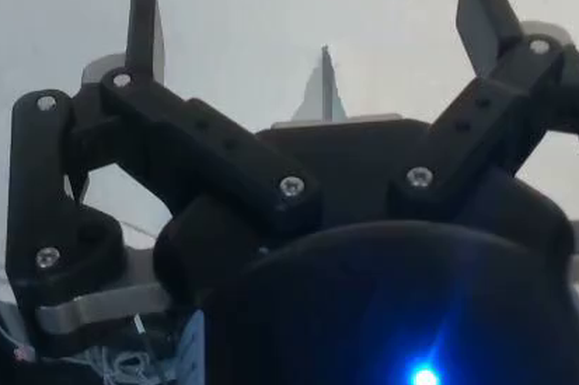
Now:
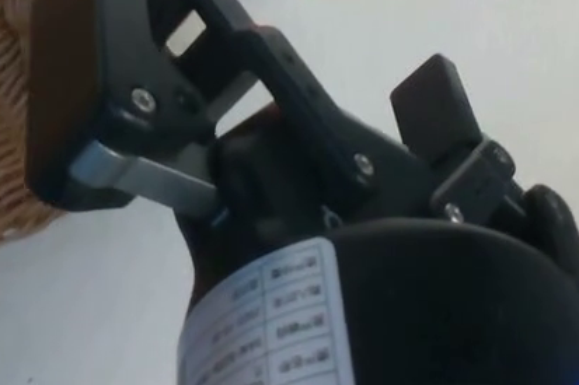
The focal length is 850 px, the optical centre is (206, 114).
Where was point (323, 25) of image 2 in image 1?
out of view
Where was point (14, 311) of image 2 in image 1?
out of view
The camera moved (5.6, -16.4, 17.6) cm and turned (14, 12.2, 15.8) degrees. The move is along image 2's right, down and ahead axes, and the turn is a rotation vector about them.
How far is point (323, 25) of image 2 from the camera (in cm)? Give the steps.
In image 1: out of view, so can't triangulate
Estimated depth ≈ 38.3 cm
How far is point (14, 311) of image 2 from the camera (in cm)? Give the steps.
In image 1: out of view, so can't triangulate
Estimated depth ≈ 40.7 cm
